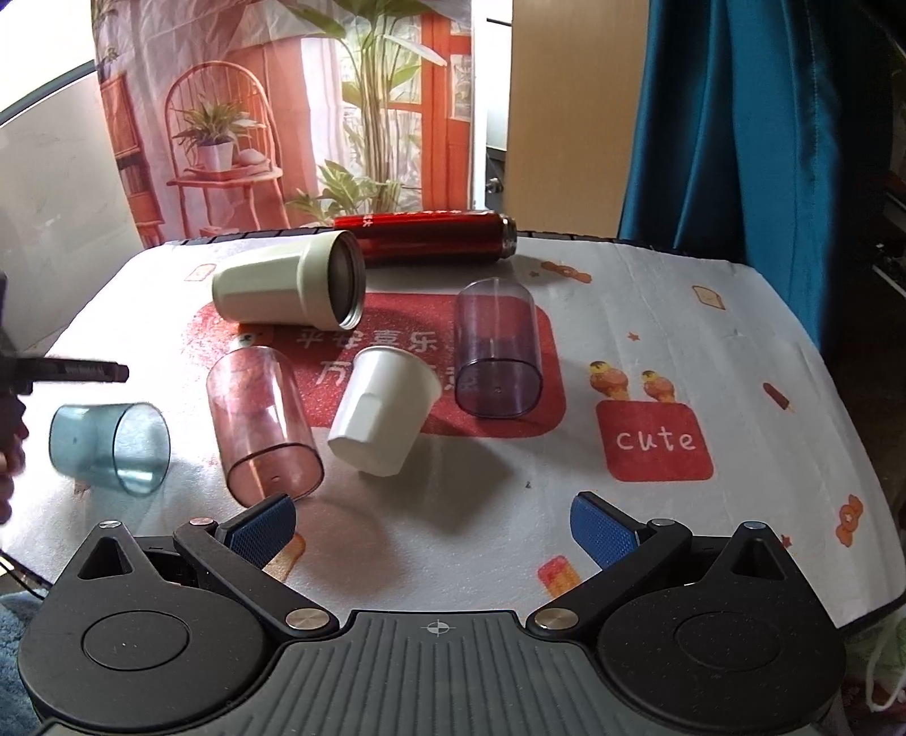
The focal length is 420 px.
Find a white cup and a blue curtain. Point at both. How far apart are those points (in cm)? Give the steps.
White cup: at (383, 419), depth ≈ 24.5 cm
Blue curtain: at (765, 142), depth ≈ 34.1 cm
Offset across the image ≈ 54.8 cm
Depth offset = 34.1 − 24.5 = 9.6 cm
Distance = √(offset across the image² + depth offset²) = √(54.8² + 9.6²) = 55.6 cm
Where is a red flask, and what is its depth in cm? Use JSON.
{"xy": [431, 235], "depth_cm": 43.3}
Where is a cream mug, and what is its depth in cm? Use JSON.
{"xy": [289, 289], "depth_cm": 31.4}
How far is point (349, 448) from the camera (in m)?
0.249
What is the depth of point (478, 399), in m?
0.295
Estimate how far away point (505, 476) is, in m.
0.277
